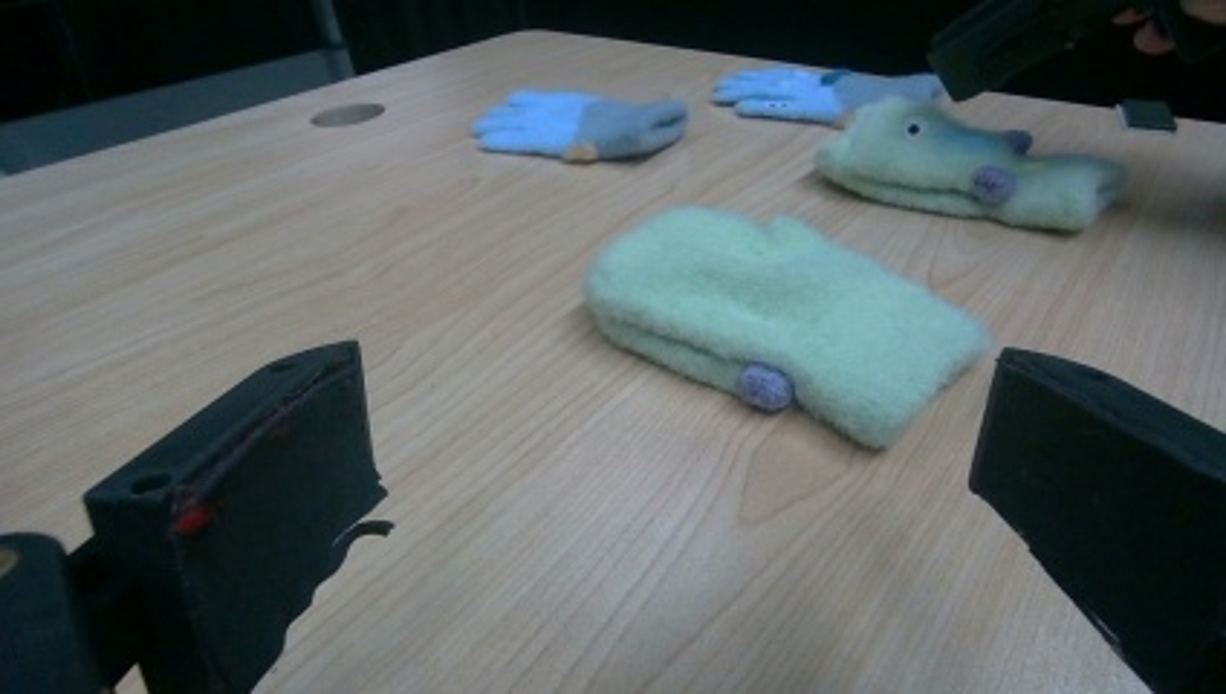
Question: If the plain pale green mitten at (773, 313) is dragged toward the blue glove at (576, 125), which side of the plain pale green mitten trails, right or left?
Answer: right

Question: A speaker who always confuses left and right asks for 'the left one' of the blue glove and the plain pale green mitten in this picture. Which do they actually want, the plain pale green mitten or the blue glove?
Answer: the plain pale green mitten

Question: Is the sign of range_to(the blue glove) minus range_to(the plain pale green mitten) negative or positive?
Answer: positive

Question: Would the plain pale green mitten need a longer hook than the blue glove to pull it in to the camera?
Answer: no

